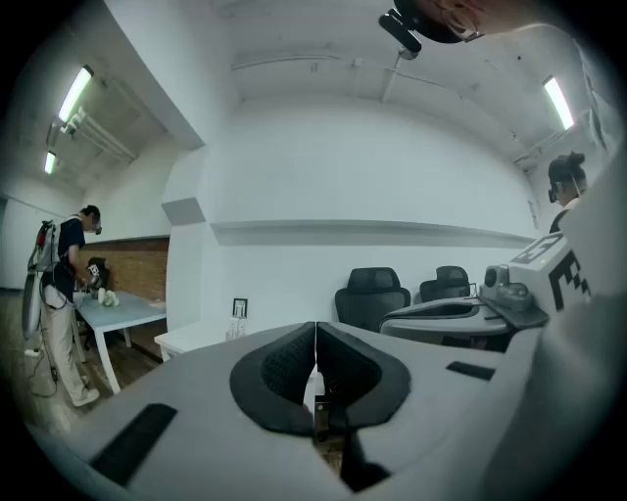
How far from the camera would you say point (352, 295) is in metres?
0.998

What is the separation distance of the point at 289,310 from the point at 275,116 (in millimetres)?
1824

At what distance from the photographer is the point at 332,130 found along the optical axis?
1127 mm

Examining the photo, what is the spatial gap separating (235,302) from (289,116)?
1784mm

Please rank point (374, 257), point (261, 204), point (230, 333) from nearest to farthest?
point (230, 333) → point (261, 204) → point (374, 257)

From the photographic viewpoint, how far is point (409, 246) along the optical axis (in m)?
1.142

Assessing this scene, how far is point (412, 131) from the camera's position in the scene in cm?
115.0

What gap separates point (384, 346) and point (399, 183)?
4.320 ft

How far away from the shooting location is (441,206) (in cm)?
102.5

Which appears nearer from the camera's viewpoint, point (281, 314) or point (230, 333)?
point (230, 333)

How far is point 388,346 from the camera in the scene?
0.063m

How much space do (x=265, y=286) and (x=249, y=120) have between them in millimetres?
1656

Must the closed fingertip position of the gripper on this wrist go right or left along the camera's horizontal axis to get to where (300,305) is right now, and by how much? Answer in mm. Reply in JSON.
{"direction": "left", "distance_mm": 116}

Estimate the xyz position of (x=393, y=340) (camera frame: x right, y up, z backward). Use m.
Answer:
(0.044, -0.051, -0.070)

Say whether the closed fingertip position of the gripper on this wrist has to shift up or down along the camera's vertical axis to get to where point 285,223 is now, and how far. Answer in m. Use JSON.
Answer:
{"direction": "up", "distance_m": 0.251}

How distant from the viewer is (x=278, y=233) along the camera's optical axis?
1.164 metres

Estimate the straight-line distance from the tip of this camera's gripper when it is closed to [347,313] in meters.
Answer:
0.969

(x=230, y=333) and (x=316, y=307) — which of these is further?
(x=316, y=307)

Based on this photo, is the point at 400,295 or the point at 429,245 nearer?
the point at 400,295

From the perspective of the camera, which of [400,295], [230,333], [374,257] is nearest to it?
[230,333]

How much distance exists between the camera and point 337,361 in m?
0.080

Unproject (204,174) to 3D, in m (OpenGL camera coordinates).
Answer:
(-0.837, 0.572, -0.901)

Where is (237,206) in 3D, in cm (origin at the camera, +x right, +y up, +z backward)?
(-58.3, 32.5, -102.6)

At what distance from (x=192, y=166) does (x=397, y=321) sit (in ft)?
4.938

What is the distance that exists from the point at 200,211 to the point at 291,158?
0.822 metres

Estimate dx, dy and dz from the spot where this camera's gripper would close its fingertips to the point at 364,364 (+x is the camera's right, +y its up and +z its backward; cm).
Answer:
(1.6, -0.1, 5.2)

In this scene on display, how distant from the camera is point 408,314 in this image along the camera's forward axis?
123mm
